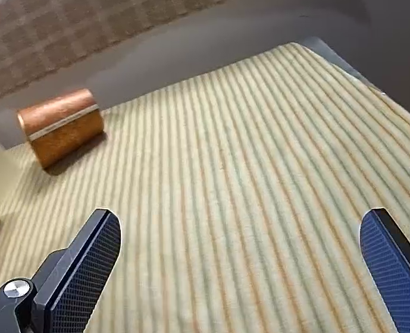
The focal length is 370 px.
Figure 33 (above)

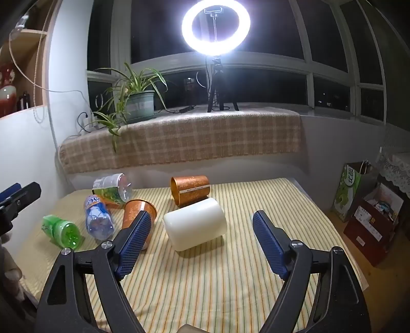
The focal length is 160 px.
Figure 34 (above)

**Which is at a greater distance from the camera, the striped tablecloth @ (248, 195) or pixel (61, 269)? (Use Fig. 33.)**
the striped tablecloth @ (248, 195)

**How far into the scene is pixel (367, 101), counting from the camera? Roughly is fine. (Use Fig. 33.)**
284 mm

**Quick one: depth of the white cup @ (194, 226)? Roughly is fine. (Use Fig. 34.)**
231 mm

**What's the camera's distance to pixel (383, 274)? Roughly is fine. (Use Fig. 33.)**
93 mm

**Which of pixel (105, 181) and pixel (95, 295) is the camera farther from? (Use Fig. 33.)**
pixel (105, 181)

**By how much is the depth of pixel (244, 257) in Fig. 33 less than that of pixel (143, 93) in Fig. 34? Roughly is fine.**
292 mm

